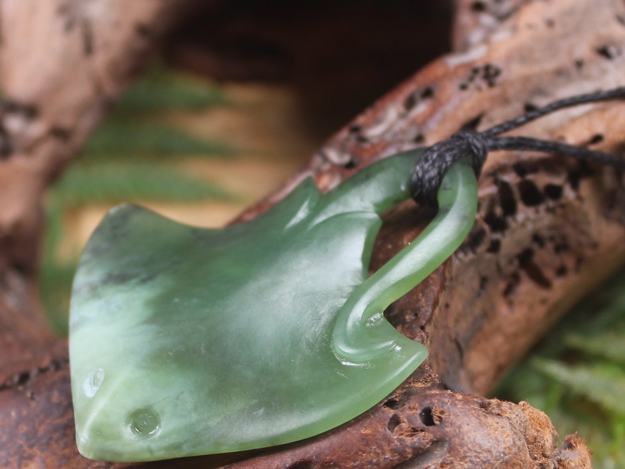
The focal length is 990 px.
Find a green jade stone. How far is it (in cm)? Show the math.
Location: (248, 317)
Edge pixels: (72, 392), (472, 222)
Span in the image = sqrt((472 - 72)**2 + (392 - 222)**2) = 435 px
True span ~ 4.5 cm
Distance from the camera = focal length * true span / span in the image = 990 * 4.5 / 435 = 10.2 cm
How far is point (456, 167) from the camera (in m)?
0.105
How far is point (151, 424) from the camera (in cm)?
10.0
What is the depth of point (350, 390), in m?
0.099
